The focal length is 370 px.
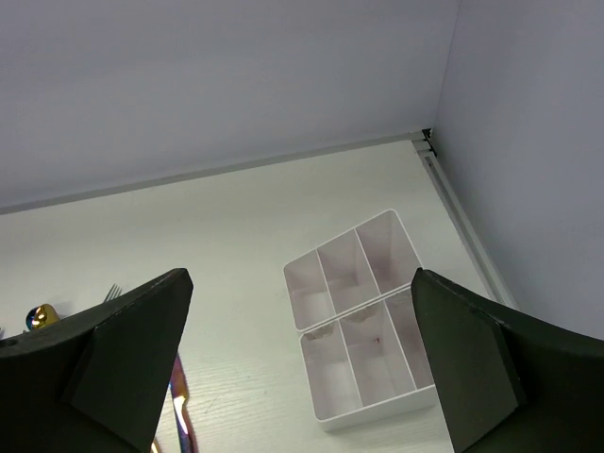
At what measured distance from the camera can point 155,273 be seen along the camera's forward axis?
576 mm

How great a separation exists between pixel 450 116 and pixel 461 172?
0.097m

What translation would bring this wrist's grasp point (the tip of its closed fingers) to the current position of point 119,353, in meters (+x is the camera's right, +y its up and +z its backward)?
(-0.045, -0.012, 0.056)

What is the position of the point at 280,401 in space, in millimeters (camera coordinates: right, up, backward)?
(-22, -212, -444)

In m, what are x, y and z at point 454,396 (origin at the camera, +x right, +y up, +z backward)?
(0.045, -0.050, -0.107)

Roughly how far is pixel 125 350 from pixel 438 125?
69.7cm

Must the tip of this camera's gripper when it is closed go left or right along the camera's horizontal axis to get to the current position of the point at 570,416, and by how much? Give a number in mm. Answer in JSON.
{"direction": "right", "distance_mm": 45}

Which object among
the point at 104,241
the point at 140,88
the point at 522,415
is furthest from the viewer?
the point at 104,241

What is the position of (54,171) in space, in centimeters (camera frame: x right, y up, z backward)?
(-44.5, 9.8, -67.0)

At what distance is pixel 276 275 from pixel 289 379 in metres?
0.150

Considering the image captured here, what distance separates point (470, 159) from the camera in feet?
1.945

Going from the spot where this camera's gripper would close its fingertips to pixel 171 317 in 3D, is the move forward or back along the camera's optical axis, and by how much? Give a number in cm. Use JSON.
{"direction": "back", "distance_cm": 2.0}

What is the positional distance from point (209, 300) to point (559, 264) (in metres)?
0.452

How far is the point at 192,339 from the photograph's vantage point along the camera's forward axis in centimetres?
50.4

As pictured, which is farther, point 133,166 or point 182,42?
point 133,166

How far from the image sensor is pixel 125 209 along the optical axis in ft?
2.175

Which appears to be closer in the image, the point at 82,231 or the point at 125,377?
the point at 125,377

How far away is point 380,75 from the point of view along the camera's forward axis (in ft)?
2.013

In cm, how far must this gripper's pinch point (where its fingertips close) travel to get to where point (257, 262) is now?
42.3

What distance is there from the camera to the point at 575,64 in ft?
1.189

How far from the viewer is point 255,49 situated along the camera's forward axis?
0.551 meters

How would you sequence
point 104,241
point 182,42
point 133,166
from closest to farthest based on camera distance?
point 182,42, point 104,241, point 133,166

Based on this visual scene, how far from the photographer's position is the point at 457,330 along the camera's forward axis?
0.105 meters

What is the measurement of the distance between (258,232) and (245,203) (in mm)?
68

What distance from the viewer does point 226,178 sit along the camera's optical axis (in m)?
0.680

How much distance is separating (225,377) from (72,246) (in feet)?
1.198

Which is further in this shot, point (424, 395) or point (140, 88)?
point (140, 88)
